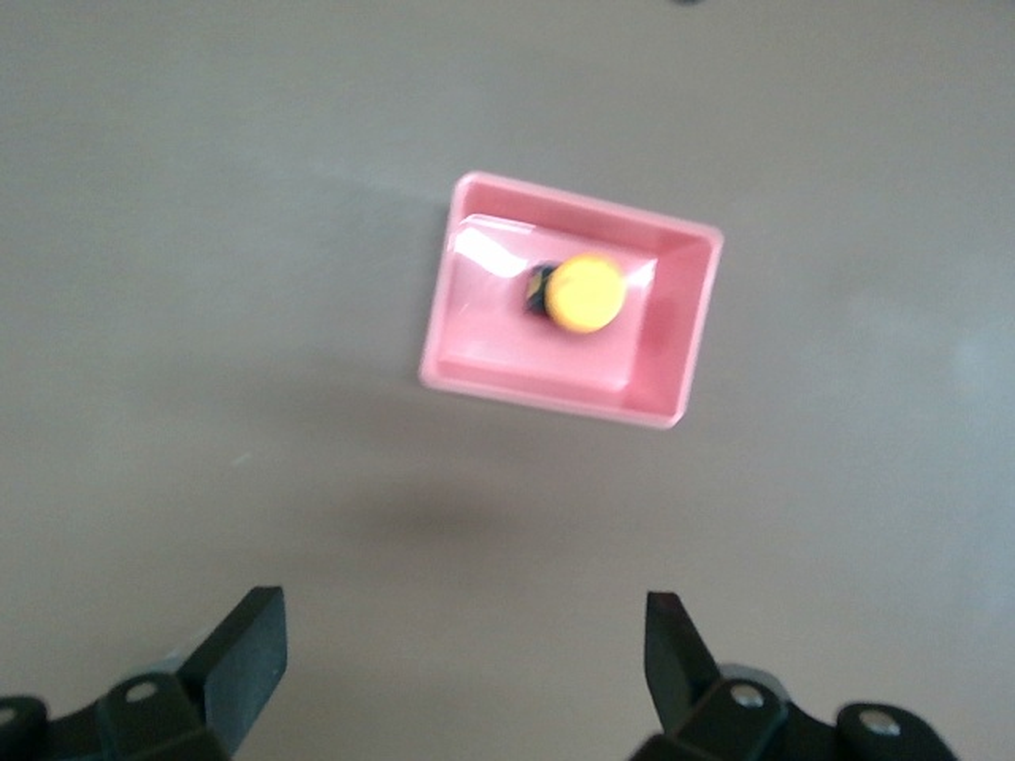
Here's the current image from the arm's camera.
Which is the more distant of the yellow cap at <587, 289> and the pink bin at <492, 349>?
the pink bin
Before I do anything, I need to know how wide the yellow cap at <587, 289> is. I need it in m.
approx. 0.04 m
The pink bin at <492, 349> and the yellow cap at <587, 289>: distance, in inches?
approx. 4 in
